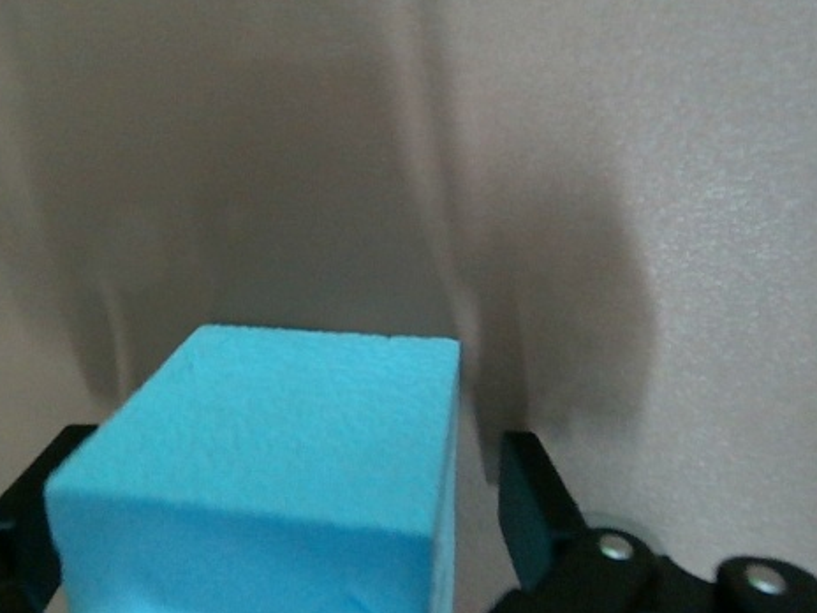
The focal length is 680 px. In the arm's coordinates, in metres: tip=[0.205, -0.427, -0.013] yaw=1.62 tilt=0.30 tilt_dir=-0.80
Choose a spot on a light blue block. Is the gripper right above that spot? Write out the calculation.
Light blue block: at (280, 457)
Where the gripper would land: (302, 466)
Offset right in the picture ≈ 0.012 m (measured in the arm's xy plane; from this camera angle, the point appears left of the landing spot)
Offset up in the picture ≈ 0.038 m
Picture right, in the arm's axes = (cos(yaw), sin(yaw)) = (cos(1.62), sin(1.62)) = (-0.049, 0.999)
Picture up, in the arm's axes = (-sin(yaw), cos(yaw)) = (-0.999, -0.049)
Move = offset right × picture right + offset up × picture up = 0.012 × (-0.049, 0.999) + 0.038 × (-0.999, -0.049) = (-0.039, 0.010) m
Target = tip + move = (0.205, -0.427) + (-0.039, 0.010) = (0.166, -0.417) m
Distance to move = √((-0.039)² + 0.010²) = 0.040 m
Lined up (within 0.02 m)? 0.040 ≥ 0.02, so no
